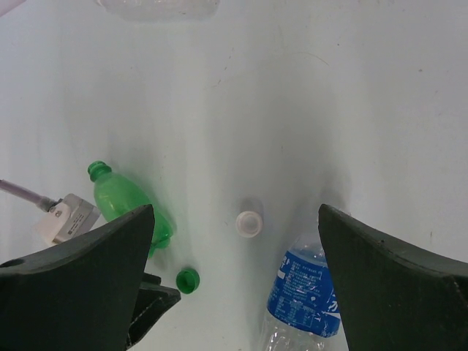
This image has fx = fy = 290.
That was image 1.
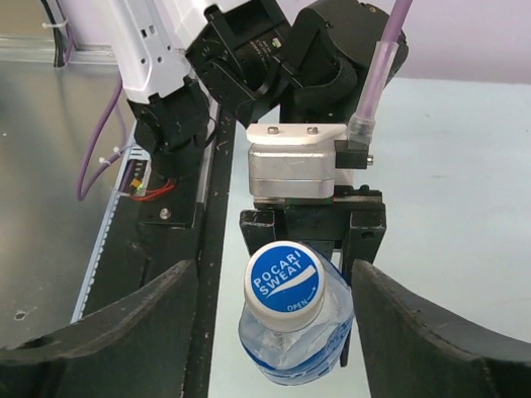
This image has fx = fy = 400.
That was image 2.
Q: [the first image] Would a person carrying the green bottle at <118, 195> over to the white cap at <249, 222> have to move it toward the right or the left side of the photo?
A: Right
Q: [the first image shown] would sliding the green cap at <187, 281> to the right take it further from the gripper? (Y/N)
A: N
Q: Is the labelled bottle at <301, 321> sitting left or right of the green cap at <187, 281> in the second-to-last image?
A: Right
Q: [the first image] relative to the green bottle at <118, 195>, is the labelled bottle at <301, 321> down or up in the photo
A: Down
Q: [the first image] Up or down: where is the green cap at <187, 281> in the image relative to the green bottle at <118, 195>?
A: Down
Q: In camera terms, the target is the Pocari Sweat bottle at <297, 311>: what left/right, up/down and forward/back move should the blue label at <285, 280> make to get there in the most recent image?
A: Right 4 millimeters, down 10 millimeters and back 3 millimeters
